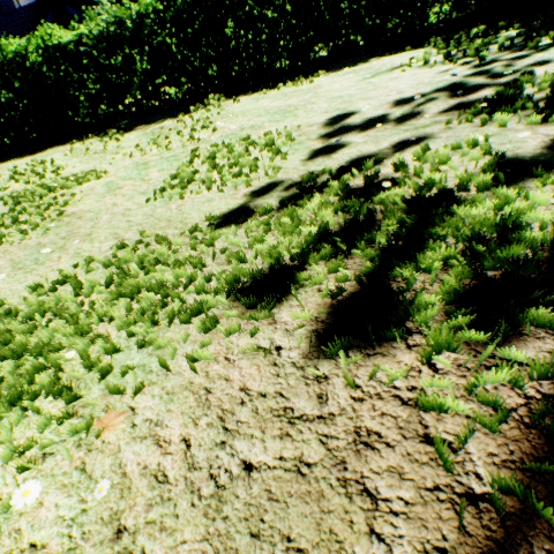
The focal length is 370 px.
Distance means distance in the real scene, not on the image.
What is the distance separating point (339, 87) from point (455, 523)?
6.27 m

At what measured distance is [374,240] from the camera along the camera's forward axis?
217 centimetres

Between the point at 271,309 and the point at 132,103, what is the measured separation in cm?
939

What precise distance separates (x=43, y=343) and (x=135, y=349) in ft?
1.99

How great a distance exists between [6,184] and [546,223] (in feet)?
25.5

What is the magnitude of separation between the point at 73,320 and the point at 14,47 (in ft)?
32.6

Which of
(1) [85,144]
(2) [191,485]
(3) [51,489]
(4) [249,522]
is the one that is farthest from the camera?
(1) [85,144]

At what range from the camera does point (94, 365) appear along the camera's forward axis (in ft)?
6.11

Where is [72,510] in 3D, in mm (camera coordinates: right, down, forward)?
(-736, 837, 1243)

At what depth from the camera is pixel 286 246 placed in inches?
95.3

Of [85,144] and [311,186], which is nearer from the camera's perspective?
[311,186]

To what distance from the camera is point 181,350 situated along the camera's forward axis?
1848 millimetres

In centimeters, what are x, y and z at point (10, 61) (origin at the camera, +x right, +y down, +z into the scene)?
(-677, -546, 904)

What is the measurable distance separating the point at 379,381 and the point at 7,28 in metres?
23.4

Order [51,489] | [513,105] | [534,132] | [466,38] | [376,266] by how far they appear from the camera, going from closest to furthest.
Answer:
[51,489] → [376,266] → [534,132] → [513,105] → [466,38]

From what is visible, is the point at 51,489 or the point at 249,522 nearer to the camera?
the point at 249,522

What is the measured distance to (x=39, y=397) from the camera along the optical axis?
70.3 inches

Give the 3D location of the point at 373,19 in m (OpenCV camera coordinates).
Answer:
(2.08, -5.68, 8.52)

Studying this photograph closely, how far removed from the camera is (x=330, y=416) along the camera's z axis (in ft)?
4.49

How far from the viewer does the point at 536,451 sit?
1.13 m

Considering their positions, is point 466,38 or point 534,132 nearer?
point 534,132

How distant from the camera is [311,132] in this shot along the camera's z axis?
447 centimetres

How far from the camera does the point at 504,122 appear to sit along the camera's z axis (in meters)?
2.97
